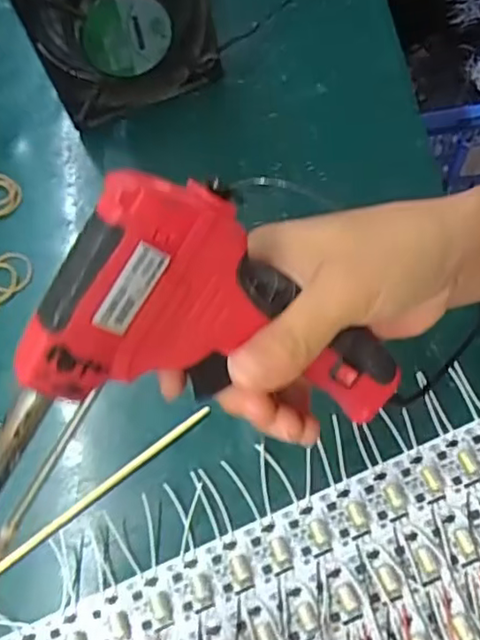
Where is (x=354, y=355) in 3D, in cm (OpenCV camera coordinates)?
(5.0, 1.6, 26.0)

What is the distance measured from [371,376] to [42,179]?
0.311m

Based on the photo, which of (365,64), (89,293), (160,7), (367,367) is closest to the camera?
(89,293)

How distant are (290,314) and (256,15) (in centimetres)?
35.7

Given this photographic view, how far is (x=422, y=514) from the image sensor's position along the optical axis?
12.59 inches

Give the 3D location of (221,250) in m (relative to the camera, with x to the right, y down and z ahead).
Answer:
(-0.006, -0.025, 0.221)

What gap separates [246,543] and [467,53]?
1.215 meters

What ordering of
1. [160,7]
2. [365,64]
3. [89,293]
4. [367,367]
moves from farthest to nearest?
[365,64] > [160,7] > [367,367] > [89,293]

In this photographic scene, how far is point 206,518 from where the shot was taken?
33.4 cm

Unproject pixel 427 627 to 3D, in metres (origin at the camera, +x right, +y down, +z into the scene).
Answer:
(0.093, 0.153, 0.294)

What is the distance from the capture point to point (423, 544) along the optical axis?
1.020ft

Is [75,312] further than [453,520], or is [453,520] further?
[453,520]

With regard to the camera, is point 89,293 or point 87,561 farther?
point 87,561

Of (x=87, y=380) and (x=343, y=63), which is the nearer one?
(x=87, y=380)

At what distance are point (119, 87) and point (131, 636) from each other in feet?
1.178

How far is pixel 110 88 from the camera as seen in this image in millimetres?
453

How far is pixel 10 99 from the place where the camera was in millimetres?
506

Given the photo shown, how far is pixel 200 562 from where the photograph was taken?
0.325 meters

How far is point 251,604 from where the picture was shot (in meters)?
0.311

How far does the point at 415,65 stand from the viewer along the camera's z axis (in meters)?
1.344

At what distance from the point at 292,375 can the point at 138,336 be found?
5.8 cm

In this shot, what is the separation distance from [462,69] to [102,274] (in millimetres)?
1249

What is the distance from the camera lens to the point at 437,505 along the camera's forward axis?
0.321m
